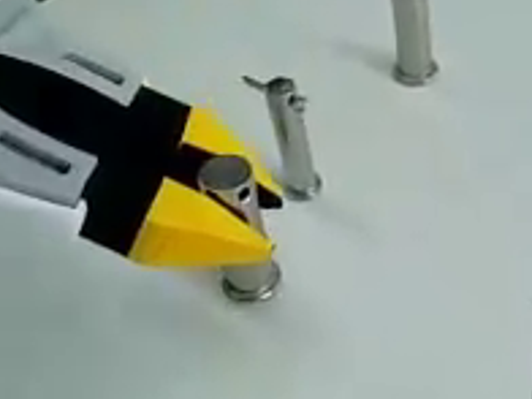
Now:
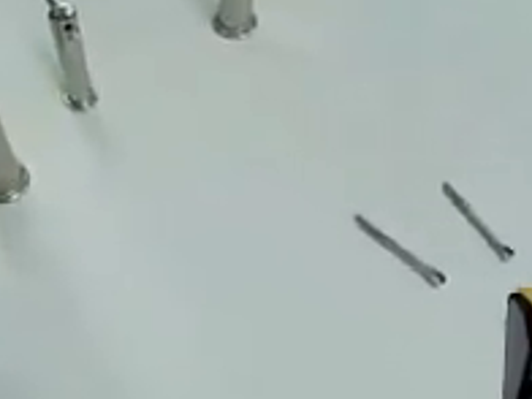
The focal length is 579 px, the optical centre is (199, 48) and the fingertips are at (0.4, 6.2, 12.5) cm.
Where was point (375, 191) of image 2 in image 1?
out of view
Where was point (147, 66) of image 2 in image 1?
[356, 134]
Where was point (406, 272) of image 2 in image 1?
out of view
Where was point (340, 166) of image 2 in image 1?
out of view
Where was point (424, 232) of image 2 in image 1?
out of view
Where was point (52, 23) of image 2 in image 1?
[273, 102]
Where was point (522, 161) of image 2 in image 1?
out of view
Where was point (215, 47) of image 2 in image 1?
[408, 97]
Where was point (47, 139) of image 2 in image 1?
[288, 231]
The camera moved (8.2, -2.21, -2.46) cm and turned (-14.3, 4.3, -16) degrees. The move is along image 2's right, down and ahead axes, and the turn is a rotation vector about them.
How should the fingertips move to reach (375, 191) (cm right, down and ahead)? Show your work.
Match in image 1: out of view, so can't triangulate
Depth ≈ 26.6 cm
Right of the camera ≈ 8.6 cm
Down from the camera ≈ 7.0 cm
From the fingertips = (right, down, depth) − fingertips = (8.6, 7.0, 26.6) − (0.4, 6.2, 12.5) = (8.2, 0.8, 14.1) cm
Between the fingers? no
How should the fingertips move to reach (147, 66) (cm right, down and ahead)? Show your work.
Match in image 1: (356, 134)
Lens distortion: small
Without the rotation = (356, 134) rotated by (14.3, -4.3, 16) degrees = (300, 23)
Disparity in x = 300 − 147 = 153 px
Pixels from centre = 300 − 199 = 101 px
Depth = (focal length × move right − pixels from centre × move ahead) ÷ disparity = (579 × 8.2 − 101 × (-2.46)) ÷ 153 = (4747.8 − (-248.46)) ÷ 153 = 4996.26 ÷ 153 = 32.7 cm
Right of the camera = (x − centre x) × depth ÷ focal length = (147 − 199) × 32.7 ÷ 579 = -2.9 cm
Down from the camera = (y − centre y) × depth ÷ focal length = (66 − 48) × 32.7 ÷ 579 = 1.0 cm
From the fingertips = (right, down, depth) − fingertips = (-2.9, 1.0, 32.7) − (0.4, 6.2, 12.5) = (-3.3, -5.2, 20.2) cm
Between the fingers? no
